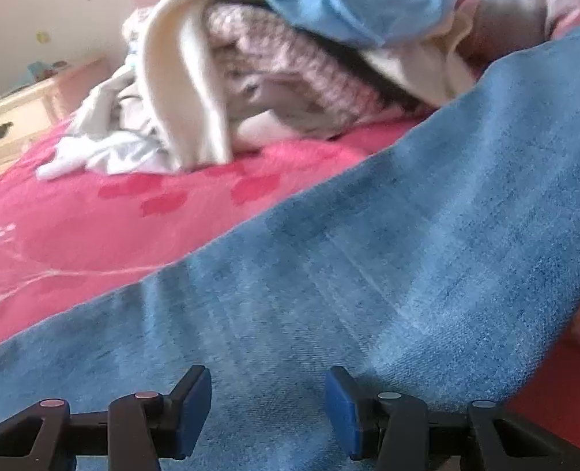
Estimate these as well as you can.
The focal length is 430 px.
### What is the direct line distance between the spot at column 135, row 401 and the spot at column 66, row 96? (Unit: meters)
about 1.245 meters

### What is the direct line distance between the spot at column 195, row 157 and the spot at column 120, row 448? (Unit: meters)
about 0.392 meters

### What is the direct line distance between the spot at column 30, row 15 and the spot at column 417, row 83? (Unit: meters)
about 1.551 meters

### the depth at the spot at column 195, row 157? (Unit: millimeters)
about 439 millimeters

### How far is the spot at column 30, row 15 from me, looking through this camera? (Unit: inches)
about 49.4 inches

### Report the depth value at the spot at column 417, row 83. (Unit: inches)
about 15.1 inches

